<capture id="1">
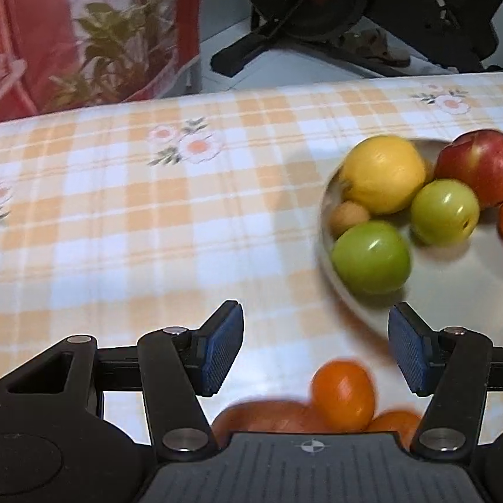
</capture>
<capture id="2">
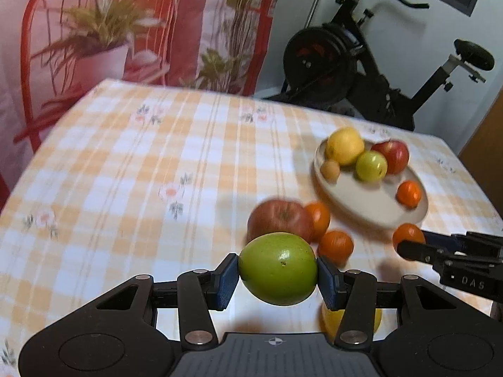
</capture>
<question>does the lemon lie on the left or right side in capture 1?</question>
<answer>Right.</answer>
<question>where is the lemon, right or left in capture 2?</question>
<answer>Right.</answer>
